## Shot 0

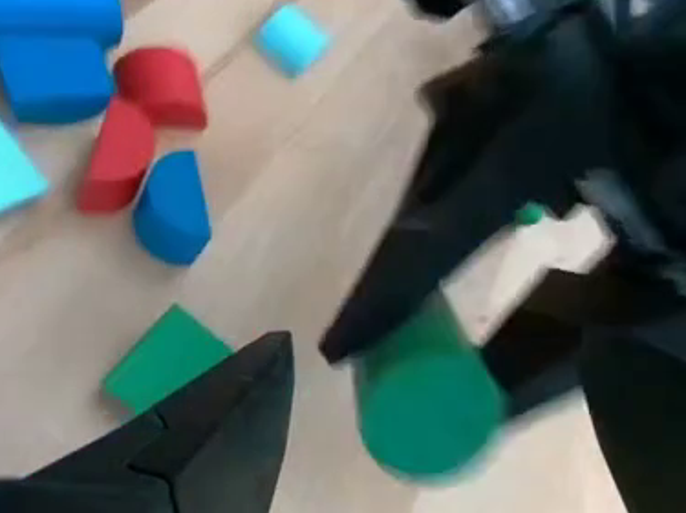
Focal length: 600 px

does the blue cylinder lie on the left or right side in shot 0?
left

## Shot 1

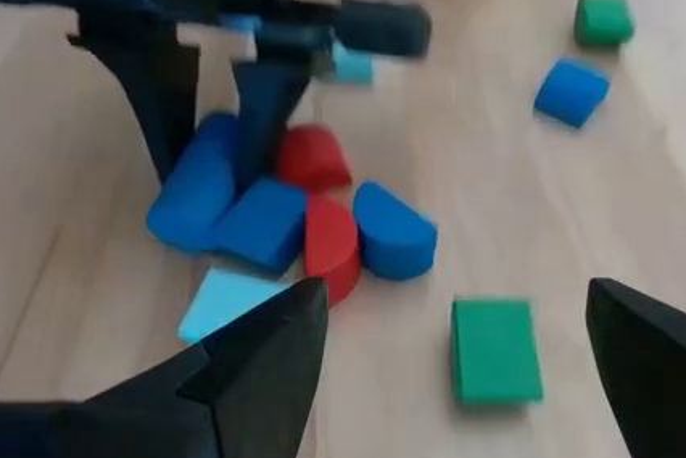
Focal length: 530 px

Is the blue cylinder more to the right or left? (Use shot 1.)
right

